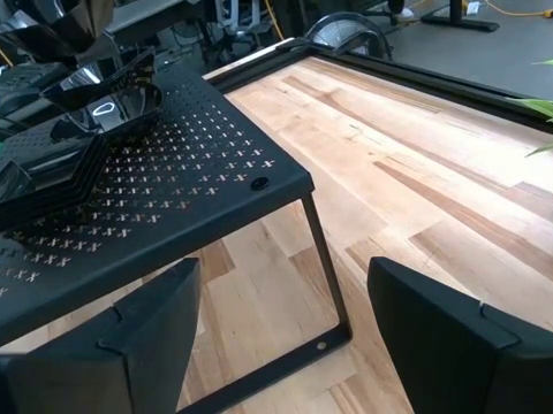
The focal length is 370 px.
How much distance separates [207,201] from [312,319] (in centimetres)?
13.8

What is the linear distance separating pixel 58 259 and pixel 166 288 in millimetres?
123

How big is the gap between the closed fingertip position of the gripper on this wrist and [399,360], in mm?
37

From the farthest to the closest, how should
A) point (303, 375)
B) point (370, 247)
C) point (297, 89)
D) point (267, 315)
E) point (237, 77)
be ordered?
point (237, 77), point (297, 89), point (370, 247), point (267, 315), point (303, 375)

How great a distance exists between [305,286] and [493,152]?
227 mm

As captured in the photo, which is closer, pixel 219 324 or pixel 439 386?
pixel 439 386

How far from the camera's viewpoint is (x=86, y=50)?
0.292 meters

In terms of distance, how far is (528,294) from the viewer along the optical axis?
0.803 ft

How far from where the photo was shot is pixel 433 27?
3.289 metres

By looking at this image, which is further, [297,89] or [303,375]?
[297,89]

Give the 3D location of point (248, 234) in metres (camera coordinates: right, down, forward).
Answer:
(-0.028, 0.027, 0.365)

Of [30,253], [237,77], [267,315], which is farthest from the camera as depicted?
[237,77]

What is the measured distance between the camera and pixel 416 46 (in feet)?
10.010

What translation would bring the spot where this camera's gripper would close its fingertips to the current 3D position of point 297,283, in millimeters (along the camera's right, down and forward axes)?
(13, 43, 191)

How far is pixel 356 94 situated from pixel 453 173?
237mm

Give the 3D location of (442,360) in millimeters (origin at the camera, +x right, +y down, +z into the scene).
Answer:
(32, 30, 74)

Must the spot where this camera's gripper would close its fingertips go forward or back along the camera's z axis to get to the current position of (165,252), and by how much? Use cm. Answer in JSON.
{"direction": "forward", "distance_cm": 5.5}

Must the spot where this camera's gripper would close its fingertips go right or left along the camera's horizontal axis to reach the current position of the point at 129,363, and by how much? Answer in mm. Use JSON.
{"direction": "left", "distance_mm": 27}

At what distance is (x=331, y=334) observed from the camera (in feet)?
0.840

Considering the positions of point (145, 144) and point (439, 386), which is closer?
point (439, 386)

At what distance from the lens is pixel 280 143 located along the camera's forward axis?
1.632 feet

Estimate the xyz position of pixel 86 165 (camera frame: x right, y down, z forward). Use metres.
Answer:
(-0.107, -0.024, 0.203)

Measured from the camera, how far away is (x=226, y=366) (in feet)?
0.845

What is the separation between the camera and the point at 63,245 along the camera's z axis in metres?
0.181

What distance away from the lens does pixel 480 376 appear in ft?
0.209

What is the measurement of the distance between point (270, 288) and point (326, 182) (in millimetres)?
145

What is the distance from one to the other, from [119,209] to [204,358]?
13.5 centimetres
